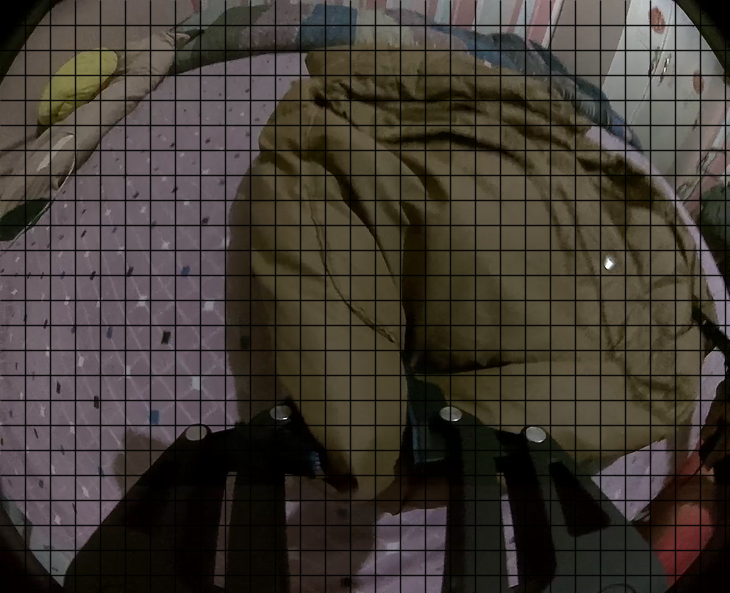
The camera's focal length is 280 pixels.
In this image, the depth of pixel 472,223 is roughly 125 millimetres.
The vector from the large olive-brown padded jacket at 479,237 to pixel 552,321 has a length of 58 millimetres.
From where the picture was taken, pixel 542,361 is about 113 millimetres away.
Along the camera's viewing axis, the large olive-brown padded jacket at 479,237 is 123 millimetres out.
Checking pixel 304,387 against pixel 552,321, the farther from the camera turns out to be pixel 552,321.
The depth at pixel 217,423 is 122 millimetres.
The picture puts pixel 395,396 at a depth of 84 millimetres.
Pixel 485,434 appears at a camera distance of 66 millimetres.
